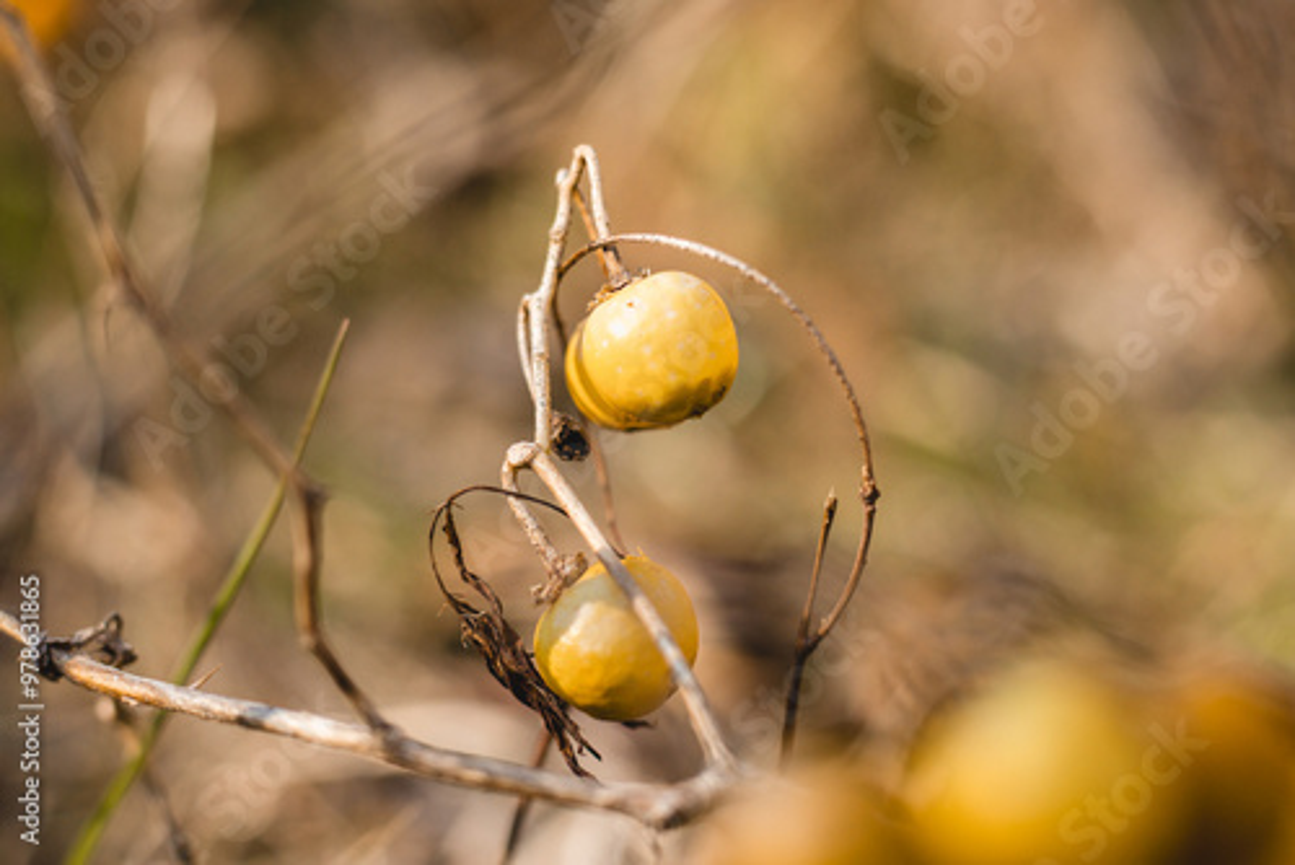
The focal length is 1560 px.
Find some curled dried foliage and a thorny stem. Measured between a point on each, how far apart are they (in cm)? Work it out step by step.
Curled dried foliage: at (506, 640), depth ≈ 14.5 cm
Thorny stem: at (635, 602), depth ≈ 13.1 cm
Difference across the image ≈ 1.3 cm
Depth difference = 14.5 - 13.1 = 1.4 cm
Total distance = √(difference across the image² + depth difference²) = √(1.3² + 1.4²) = 1.9 cm
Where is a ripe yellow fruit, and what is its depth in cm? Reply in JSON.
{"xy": [653, 353], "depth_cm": 14.0}
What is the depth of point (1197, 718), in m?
0.168
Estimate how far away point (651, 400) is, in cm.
14.1
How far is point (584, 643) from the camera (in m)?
0.133
